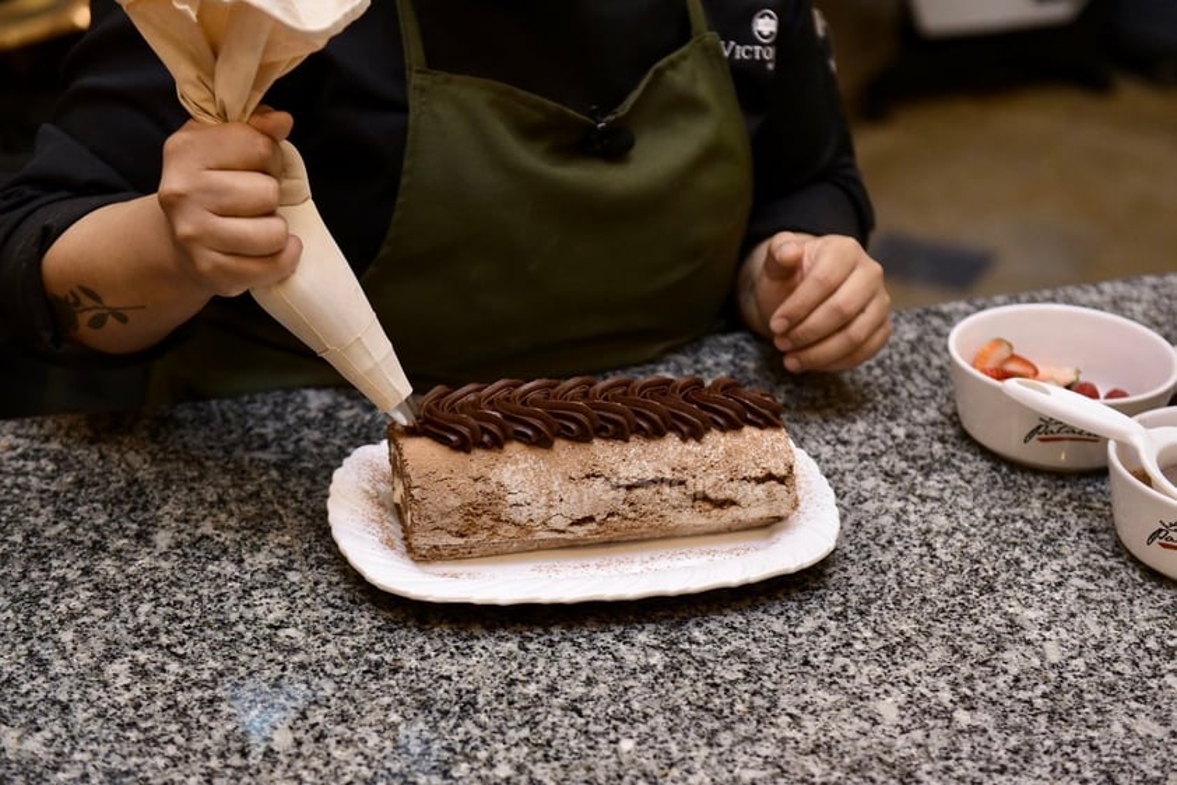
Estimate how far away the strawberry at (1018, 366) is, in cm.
106.5
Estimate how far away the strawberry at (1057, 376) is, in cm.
105.8
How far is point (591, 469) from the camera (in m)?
0.899
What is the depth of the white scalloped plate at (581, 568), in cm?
88.7
